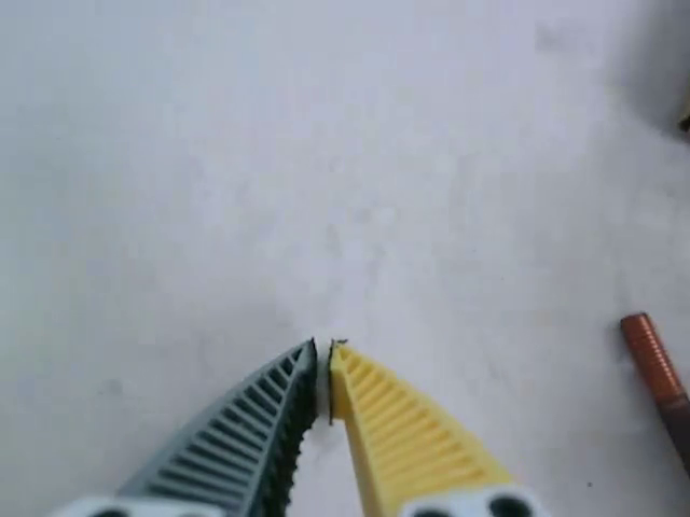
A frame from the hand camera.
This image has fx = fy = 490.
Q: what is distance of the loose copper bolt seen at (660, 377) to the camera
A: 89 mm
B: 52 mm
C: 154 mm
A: C
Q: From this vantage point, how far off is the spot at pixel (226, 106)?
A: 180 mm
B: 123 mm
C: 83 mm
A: A
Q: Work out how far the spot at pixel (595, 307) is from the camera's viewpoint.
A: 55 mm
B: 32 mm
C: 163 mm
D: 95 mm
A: C
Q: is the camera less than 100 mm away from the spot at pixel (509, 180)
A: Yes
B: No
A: B
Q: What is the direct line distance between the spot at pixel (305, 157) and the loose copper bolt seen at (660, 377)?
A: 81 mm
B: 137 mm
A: B
